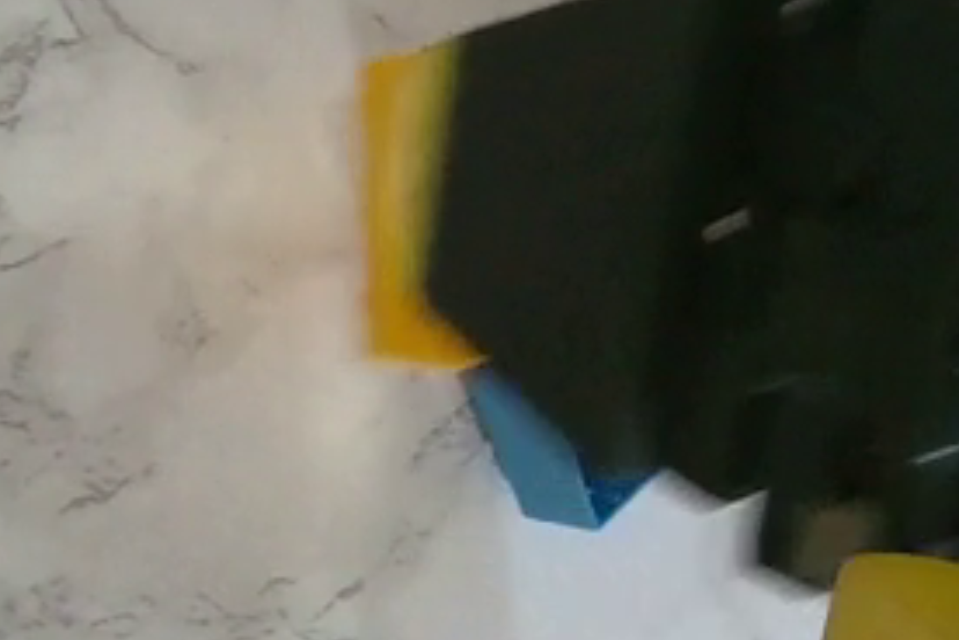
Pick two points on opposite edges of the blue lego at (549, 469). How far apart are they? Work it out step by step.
True size ≈ 3.1 cm
Edges: (477, 421), (616, 513)
Apparent size = √((616 − 477)² + (513 − 421)²) = 167 px
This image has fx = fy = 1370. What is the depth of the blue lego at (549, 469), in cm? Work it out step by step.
Distance from the camera = focal length × true size / apparent size = 1370 × 3.1 / 167 = 25.4 cm
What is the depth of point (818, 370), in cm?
13.4
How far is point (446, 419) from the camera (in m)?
0.26
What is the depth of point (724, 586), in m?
0.31
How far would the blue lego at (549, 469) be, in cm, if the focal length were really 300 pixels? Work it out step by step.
Distance from the camera = focal length × true size / apparent size = 300 × 3.1 / 167 = 5.6 cm
